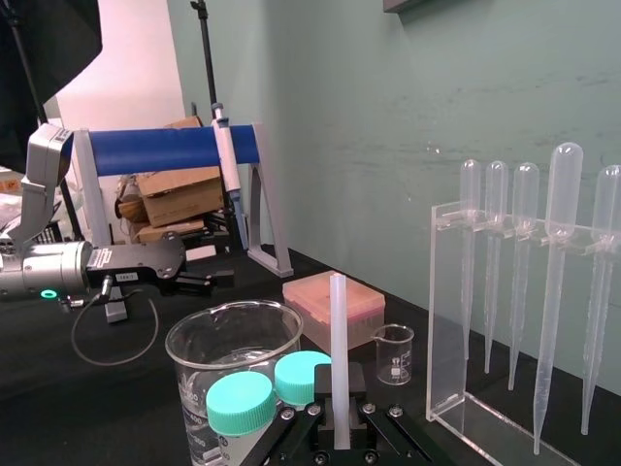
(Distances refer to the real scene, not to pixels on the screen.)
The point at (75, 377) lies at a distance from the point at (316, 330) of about 28 cm.
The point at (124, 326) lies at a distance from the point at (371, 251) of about 69 cm.
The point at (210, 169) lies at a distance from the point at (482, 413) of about 171 cm.
